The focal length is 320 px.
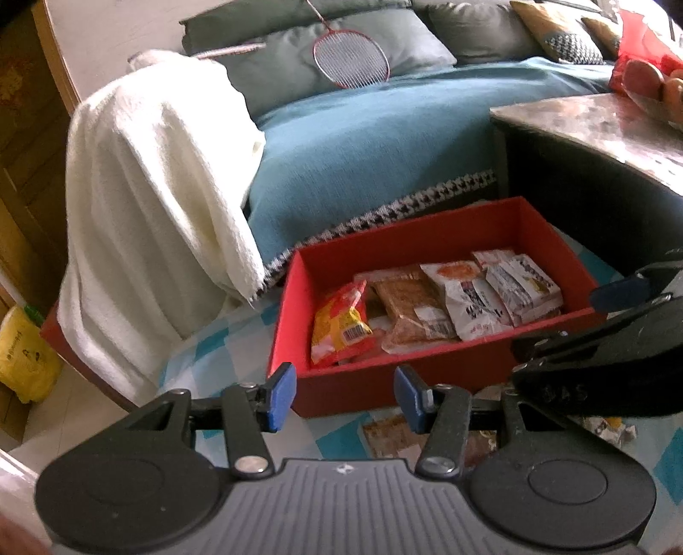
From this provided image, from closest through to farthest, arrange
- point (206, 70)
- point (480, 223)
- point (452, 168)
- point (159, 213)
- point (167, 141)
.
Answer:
point (167, 141), point (159, 213), point (480, 223), point (452, 168), point (206, 70)

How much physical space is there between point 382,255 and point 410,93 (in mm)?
373

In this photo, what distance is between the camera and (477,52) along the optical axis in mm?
821

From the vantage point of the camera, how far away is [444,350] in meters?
0.211

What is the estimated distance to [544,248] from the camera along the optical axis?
28.5 centimetres

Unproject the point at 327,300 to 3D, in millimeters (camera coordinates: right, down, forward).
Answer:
(-20, 5, 382)

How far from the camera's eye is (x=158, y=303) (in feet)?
1.231

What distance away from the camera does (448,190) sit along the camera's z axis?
388mm

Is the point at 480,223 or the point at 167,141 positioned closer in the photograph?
the point at 167,141

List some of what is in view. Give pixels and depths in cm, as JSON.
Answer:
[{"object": "white towel", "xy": [150, 192], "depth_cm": 27.1}, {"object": "brown pastry pack", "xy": [409, 307], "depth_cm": 30.6}, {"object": "red box", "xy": [448, 239], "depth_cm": 35.4}, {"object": "teal blanket", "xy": [384, 140], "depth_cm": 35.3}, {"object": "red-yellow packet", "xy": [341, 325], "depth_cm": 30.8}, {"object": "badminton racket", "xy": [350, 54], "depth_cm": 70.3}]

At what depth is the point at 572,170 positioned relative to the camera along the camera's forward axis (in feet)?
0.912

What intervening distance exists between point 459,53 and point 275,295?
1092mm

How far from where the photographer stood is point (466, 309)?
28.0 cm

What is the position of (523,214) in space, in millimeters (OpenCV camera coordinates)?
(209, -95, 319)

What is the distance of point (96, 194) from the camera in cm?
26.7

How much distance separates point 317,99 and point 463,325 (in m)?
0.665

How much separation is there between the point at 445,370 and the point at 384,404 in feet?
0.218

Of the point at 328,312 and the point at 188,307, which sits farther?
the point at 188,307
